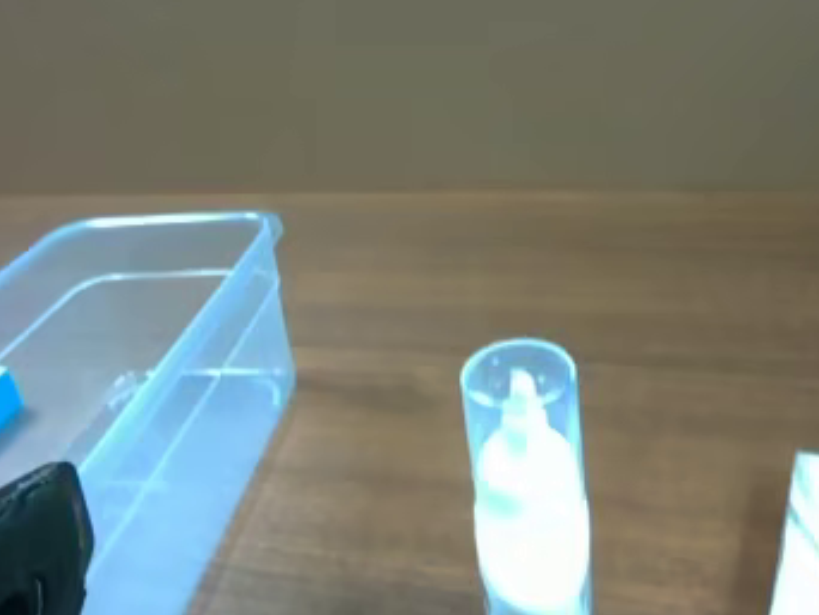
what sideways move puts the gripper in line with the bottle near x=518, y=374, in inches?
=> Something like 0.3 inches right.
What lateral correction lines the TCP up with the container near x=130, y=321, in inches?
=> For the container near x=130, y=321: 7.7 inches left.
What's the approach-axis offset to the bottle near x=518, y=374 from the fingertips, in inches?
=> 3.5 inches forward.
how far do I still have to push forward to be even with the container near x=130, y=321
(Unit: inches)
=> About 11.5 inches.
